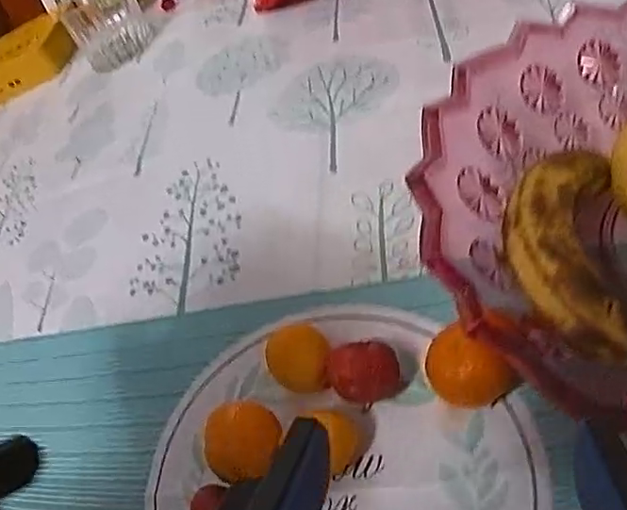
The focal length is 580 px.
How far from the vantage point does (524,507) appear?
0.219m

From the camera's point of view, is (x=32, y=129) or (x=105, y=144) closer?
(x=105, y=144)

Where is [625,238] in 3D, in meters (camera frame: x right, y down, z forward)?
(0.163, -0.010, 0.271)

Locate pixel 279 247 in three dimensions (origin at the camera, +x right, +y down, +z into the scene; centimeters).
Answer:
(-2.1, -0.5, 34.9)

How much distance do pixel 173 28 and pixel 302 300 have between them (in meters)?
0.402

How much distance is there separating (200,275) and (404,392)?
154 mm

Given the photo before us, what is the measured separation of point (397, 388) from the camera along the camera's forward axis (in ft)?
0.892

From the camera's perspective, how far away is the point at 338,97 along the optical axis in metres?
0.413

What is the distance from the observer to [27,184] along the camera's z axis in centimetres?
50.4

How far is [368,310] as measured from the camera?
303 mm

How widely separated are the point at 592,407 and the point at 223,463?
0.529 feet

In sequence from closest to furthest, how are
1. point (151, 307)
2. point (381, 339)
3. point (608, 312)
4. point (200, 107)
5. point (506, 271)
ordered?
1. point (608, 312)
2. point (506, 271)
3. point (381, 339)
4. point (151, 307)
5. point (200, 107)

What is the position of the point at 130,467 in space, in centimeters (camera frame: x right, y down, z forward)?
(-10.8, 11.5, 29.9)

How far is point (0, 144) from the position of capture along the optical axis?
58.2cm

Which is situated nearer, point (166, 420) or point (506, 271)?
point (506, 271)

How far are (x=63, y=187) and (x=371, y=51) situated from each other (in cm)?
28.7

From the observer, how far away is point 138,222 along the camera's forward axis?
408 mm

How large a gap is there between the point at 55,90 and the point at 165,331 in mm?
410

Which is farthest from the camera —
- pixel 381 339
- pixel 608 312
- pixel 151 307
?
pixel 151 307

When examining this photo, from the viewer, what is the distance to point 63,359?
1.184ft

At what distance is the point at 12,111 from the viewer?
2.039ft

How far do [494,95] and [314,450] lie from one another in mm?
237

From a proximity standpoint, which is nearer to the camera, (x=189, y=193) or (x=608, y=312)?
(x=608, y=312)
